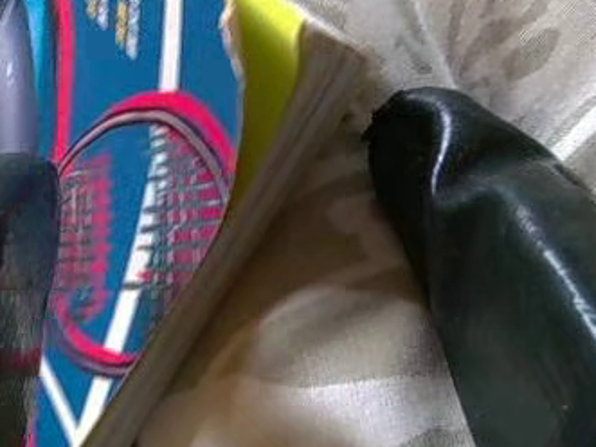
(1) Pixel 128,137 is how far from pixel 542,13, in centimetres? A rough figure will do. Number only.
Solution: 6
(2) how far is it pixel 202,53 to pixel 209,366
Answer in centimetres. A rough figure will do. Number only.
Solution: 4
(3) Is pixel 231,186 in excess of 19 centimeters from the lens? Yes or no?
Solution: No
